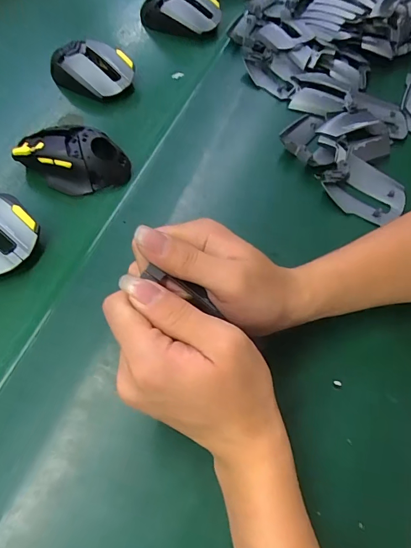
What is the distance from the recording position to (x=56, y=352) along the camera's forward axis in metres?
0.303

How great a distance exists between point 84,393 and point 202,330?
13.5 centimetres

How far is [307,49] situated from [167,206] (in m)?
0.281

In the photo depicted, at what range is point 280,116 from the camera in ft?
1.505

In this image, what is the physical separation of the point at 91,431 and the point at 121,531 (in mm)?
65

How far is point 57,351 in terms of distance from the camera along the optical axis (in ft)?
0.998

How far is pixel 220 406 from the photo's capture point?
0.668 ft

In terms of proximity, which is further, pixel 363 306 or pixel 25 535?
pixel 363 306

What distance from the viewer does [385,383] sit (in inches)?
12.03

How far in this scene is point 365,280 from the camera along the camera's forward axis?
0.288 metres

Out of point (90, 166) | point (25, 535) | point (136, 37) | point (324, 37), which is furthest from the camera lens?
point (136, 37)

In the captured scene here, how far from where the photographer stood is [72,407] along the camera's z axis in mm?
286

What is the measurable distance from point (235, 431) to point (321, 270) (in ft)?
0.423

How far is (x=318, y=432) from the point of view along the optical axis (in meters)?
0.285

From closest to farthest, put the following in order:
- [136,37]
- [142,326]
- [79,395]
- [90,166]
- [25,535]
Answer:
[142,326]
[25,535]
[79,395]
[90,166]
[136,37]

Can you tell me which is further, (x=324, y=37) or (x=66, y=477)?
(x=324, y=37)

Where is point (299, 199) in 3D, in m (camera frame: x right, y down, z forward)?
(0.093, -0.074, 0.398)

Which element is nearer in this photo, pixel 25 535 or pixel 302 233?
pixel 25 535

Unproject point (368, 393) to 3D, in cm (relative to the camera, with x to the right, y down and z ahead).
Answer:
(12.3, 9.1, 30.2)

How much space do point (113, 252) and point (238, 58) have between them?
31.4 centimetres

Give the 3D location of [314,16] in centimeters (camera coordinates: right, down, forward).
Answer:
(13.8, -32.6, 50.5)

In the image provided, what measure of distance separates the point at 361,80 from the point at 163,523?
0.500 m

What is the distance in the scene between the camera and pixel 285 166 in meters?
0.413
